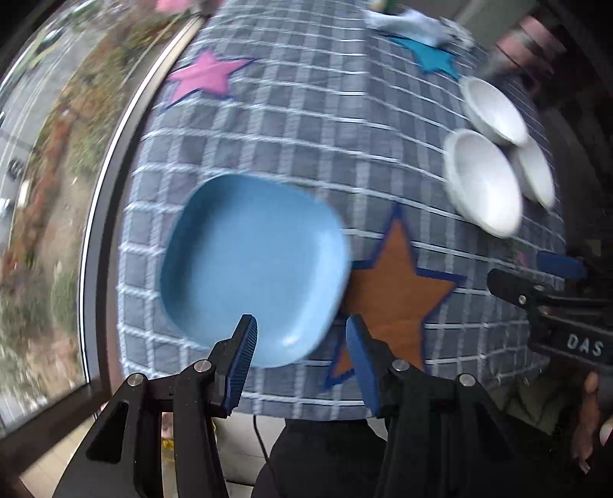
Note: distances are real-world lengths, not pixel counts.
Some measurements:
Straight-line distance, point (429, 176) to point (223, 144): 22.2 cm.
The camera sees point (223, 144) at a depth of 20.1 cm.
Straight-line distance, point (394, 128) to point (157, 251): 27.8 cm.
The actual distance between point (294, 347) and point (327, 74) is close to 29.6 cm.
When point (394, 128) and point (215, 365) are compared by distance to the camera, the closer is point (215, 365).
Comparing point (327, 74) and point (294, 347), the more distant object is point (327, 74).
Point (429, 176) lies at roughly 22.5 cm from the camera.
Point (157, 251) has a depth from the camera of 18.9 cm.
